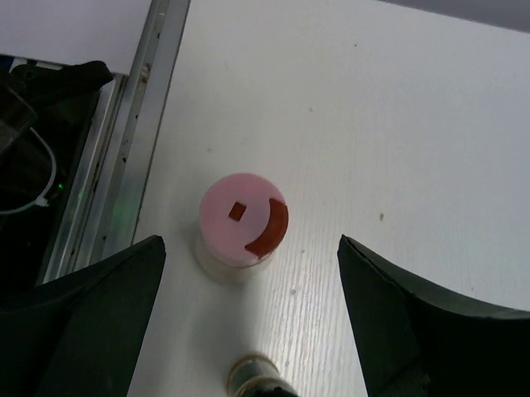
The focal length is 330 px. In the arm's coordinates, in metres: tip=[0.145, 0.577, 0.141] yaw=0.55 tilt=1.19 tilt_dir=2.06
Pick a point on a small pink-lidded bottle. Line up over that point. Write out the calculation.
Small pink-lidded bottle: pixel (243, 214)
Spot straight below the gripper: (248, 244)
Error right in the image ~ -0.003 m
Error up in the image ~ 0.015 m
Image right, in the arm's axes = (cos(yaw), sin(yaw)) = (cos(0.55), sin(0.55)) = (0.853, 0.523)
Image up, in the arm's axes = (-sin(yaw), cos(yaw)) = (-0.523, 0.853)
Move = error right * image right + error up * image up = -0.003 * (0.853, 0.523) + 0.015 * (-0.523, 0.853) = (-0.010, 0.011) m
Target = tip + move = (0.145, 0.577) + (-0.010, 0.011) = (0.135, 0.588) m
Distance to move = sqrt((-0.010)**2 + 0.011**2) = 0.015 m
Already lined up (within 0.02 m)? 0.015 < 0.02, so yes
